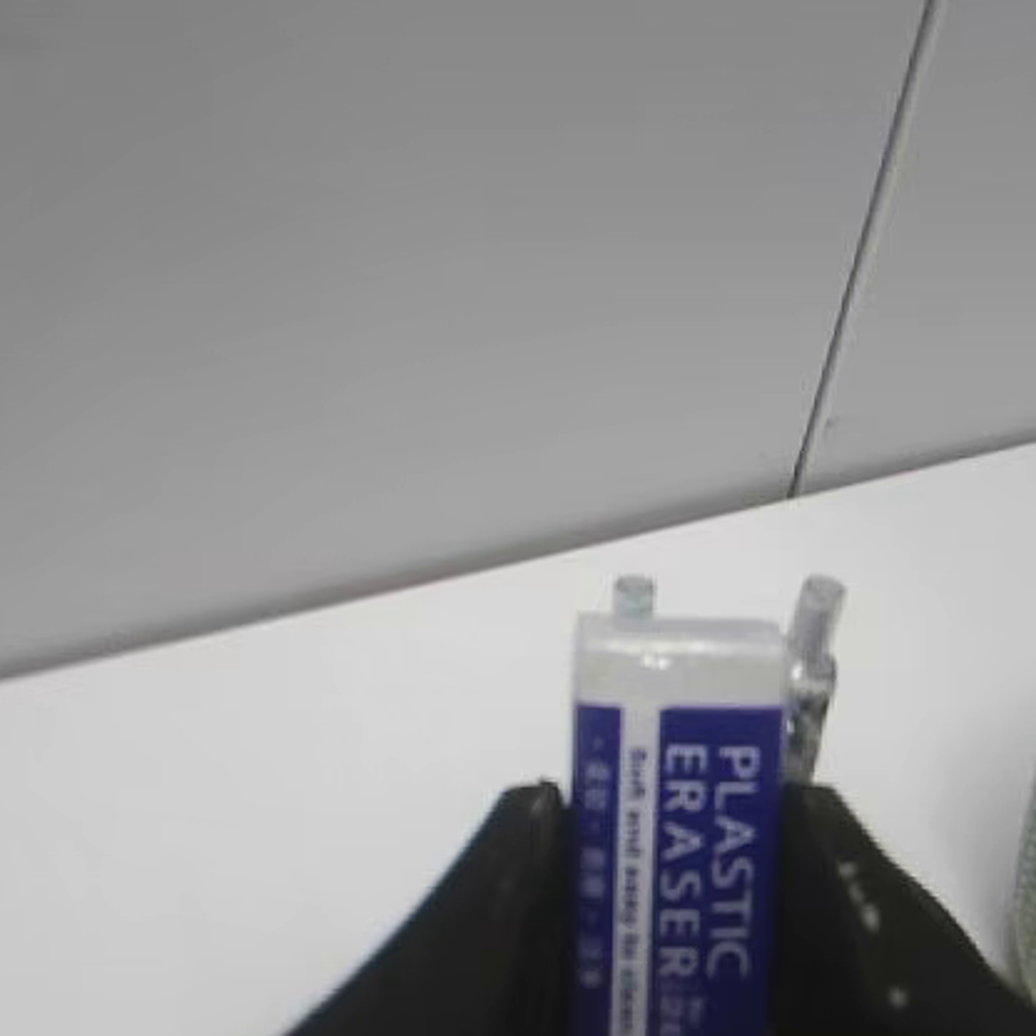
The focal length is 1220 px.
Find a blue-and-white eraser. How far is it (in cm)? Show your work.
Position in the image: (676, 696)
Edges: (573, 892), (772, 899)
Span in pixels = √((772 − 573)² + (899 − 892)²) = 199 px
True span ≈ 1.8 cm
Depth = focal length × true span ÷ span in pixels = 1220 × 1.8 ÷ 199 = 11.0 cm
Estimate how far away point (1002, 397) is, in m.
0.42
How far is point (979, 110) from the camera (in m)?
0.34
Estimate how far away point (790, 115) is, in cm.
30.8
